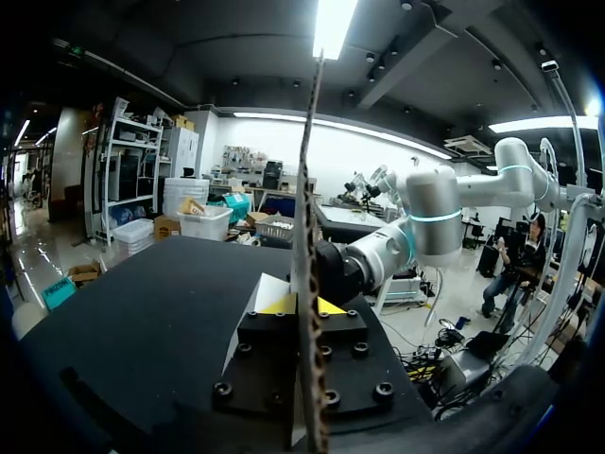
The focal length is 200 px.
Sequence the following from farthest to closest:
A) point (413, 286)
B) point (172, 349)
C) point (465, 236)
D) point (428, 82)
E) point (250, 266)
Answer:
point (465, 236)
point (428, 82)
point (413, 286)
point (250, 266)
point (172, 349)

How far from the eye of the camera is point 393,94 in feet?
11.30

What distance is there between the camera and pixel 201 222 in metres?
1.11

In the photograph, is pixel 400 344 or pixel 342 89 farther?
pixel 342 89

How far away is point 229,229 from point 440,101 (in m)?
4.65

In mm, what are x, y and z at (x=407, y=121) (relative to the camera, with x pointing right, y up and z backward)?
(2659, 2582, -4161)

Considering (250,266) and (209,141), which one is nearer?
(250,266)

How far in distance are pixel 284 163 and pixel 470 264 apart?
5.07 metres

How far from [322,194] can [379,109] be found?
2.65 meters

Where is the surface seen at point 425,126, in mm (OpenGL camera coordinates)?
(3246, 2559, -4166)

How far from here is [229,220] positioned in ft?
5.12

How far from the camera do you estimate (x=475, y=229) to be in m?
4.71

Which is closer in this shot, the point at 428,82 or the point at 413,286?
the point at 413,286

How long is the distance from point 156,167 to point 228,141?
2.37 metres

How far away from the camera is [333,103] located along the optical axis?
13.516 ft

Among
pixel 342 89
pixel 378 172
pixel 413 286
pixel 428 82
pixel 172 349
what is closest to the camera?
pixel 172 349

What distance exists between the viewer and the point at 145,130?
7.625 feet

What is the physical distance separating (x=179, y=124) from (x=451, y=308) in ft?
17.86

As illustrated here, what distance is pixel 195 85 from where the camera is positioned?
3.38 m

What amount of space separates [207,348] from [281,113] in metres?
5.00

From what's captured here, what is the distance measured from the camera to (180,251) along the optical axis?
560 mm

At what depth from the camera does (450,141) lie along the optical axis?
3.68m

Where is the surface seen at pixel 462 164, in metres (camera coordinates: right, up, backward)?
(5.141, 1.882, -4.771)
